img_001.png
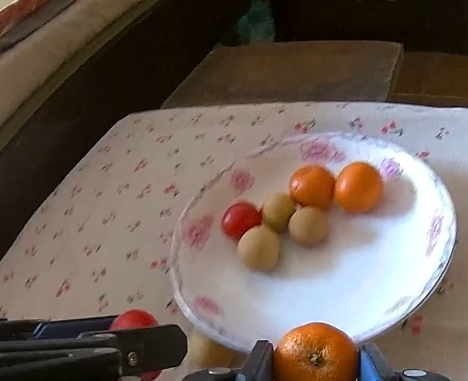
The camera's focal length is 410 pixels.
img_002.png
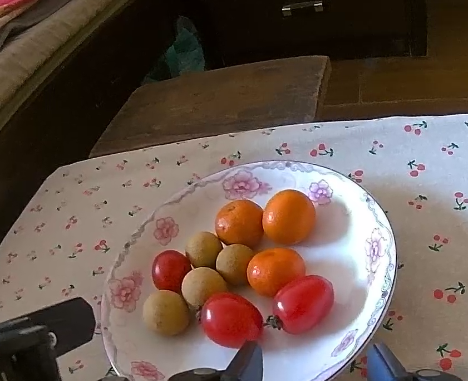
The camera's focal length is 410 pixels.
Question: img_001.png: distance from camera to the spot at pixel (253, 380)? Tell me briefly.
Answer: The spot at pixel (253, 380) sits 10.0 centimetres from the camera.

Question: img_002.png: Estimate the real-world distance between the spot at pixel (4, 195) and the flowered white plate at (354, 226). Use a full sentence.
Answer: The Euclidean distance from the spot at pixel (4, 195) to the flowered white plate at (354, 226) measures 42.2 centimetres.

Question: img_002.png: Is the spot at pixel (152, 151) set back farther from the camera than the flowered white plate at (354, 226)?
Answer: Yes.

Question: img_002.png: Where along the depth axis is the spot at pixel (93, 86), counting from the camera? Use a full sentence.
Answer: Measured from the camera, the spot at pixel (93, 86) is 64.0 centimetres away.

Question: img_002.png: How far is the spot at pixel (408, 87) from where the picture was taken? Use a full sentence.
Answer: Looking through the camera, the spot at pixel (408, 87) is about 79.4 centimetres away.

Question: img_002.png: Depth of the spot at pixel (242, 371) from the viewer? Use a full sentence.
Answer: The z-distance from the camera to the spot at pixel (242, 371) is 10.4 centimetres.

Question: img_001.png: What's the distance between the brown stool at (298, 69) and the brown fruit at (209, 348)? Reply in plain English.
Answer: Straight-line distance, the brown stool at (298, 69) to the brown fruit at (209, 348): 35.4 centimetres.

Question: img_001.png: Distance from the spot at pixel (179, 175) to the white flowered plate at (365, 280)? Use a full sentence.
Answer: The direct distance between the white flowered plate at (365, 280) and the spot at pixel (179, 175) works out to 21.2 centimetres.

